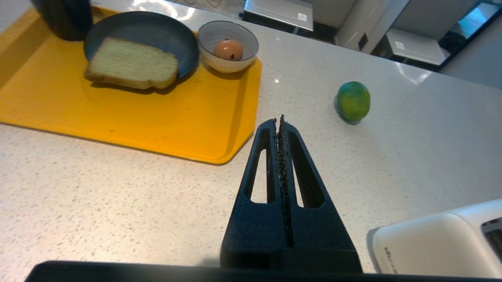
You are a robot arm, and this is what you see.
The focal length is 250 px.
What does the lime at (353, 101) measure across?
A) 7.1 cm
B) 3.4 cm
A
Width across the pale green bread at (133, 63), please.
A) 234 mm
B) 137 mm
B
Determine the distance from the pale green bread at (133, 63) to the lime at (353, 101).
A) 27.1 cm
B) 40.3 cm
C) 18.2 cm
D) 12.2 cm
B
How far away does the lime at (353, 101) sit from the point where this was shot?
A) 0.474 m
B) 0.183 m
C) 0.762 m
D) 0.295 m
A
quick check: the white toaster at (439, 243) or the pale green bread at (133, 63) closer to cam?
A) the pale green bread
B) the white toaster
B
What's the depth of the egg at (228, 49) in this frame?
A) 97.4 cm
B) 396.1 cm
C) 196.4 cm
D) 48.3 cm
D
